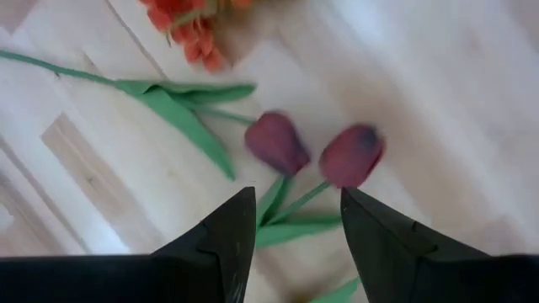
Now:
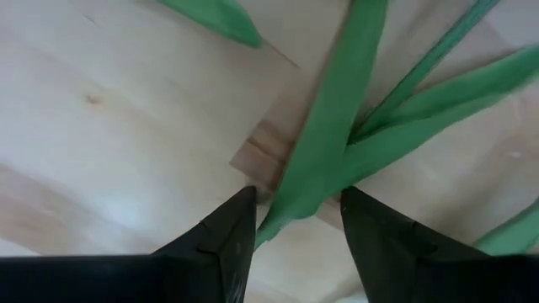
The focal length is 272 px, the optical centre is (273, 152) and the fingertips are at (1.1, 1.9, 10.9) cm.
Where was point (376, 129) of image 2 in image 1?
[275, 223]
